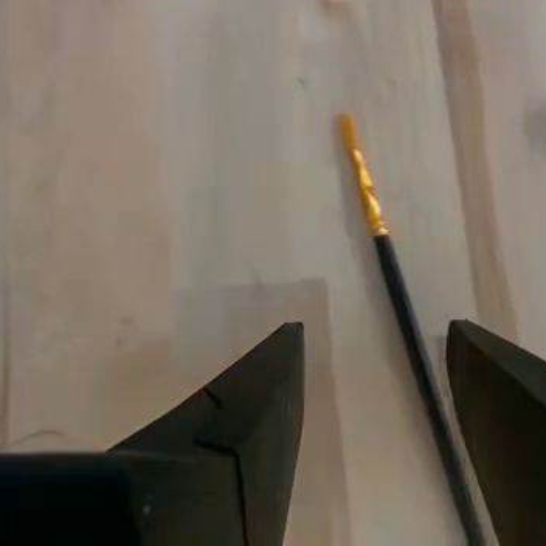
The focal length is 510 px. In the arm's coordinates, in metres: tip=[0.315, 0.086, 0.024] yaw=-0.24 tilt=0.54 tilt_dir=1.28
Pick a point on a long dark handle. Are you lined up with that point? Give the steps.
Long dark handle: pixel (428, 393)
Where the gripper would land: (372, 348)
Gap right in the image: about 0.016 m
Gap up in the image: about -0.012 m
Image right, in the arm's axes = (cos(yaw), sin(yaw)) = (cos(-0.24), sin(-0.24)) = (0.971, -0.238)
Image up, in the arm's axes = (-sin(yaw), cos(yaw)) = (0.238, 0.971)
Move = gap right * image right + gap up * image up = 0.016 * (0.971, -0.238) + (-0.012) * (0.238, 0.971) = (0.013, -0.015) m
New position = tip + move = (0.315, 0.086) + (0.013, -0.015) = (0.328, 0.071) m
Distance to move = sqrt(0.013^2 + (-0.015)^2) = 0.01985 m
Lined up (within 0.02 m)? 0.01985 < 0.02, so yes
